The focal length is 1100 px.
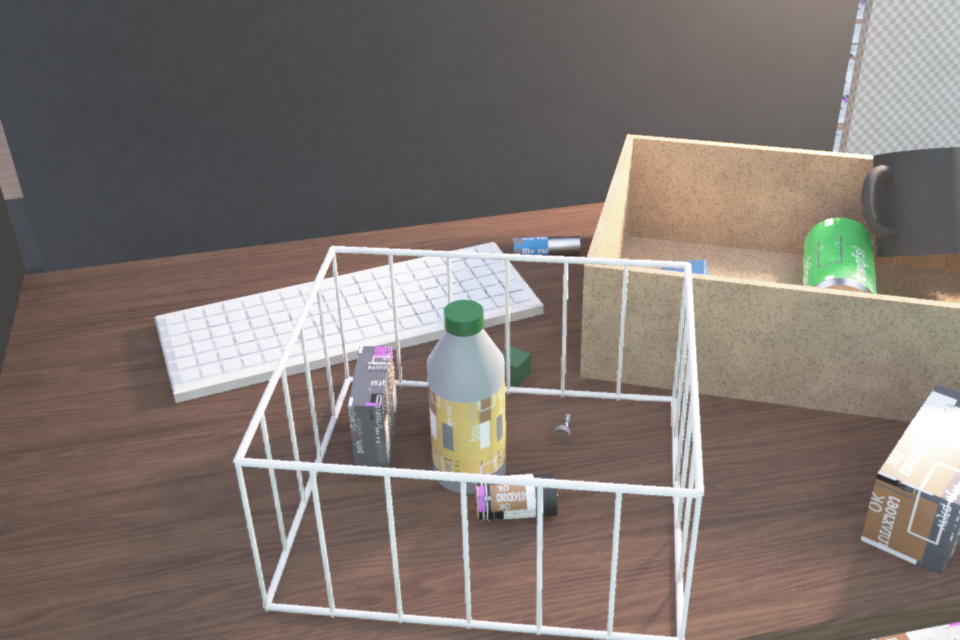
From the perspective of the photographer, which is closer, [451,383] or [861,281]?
[451,383]

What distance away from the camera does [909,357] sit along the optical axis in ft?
2.976

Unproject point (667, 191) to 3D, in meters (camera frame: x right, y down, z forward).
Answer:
(0.197, -0.135, 1.159)

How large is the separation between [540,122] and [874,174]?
48.2 cm

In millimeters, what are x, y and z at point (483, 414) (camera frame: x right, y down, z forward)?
(3, 72, 840)

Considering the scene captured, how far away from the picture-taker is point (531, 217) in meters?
1.245

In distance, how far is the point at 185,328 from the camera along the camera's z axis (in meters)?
1.052

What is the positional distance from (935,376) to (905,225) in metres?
0.176

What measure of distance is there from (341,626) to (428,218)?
0.741 metres

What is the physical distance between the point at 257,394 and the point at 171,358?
9.3cm

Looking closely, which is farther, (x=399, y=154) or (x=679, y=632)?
(x=399, y=154)

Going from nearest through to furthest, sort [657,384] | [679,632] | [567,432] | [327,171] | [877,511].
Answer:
[679,632] < [877,511] < [567,432] < [657,384] < [327,171]

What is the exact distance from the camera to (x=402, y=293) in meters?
1.098

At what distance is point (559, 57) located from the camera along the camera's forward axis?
1.342 meters

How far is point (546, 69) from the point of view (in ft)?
4.421

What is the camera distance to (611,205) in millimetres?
1020

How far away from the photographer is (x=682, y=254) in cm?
116.7
